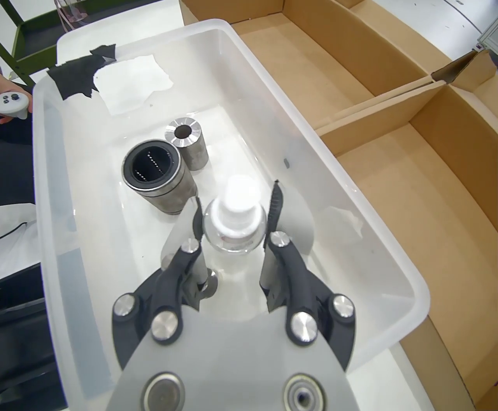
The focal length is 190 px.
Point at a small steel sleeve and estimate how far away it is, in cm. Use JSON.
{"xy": [187, 143], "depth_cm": 18.8}
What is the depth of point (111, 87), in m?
0.19
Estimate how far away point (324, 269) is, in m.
0.19
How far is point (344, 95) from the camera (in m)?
0.27
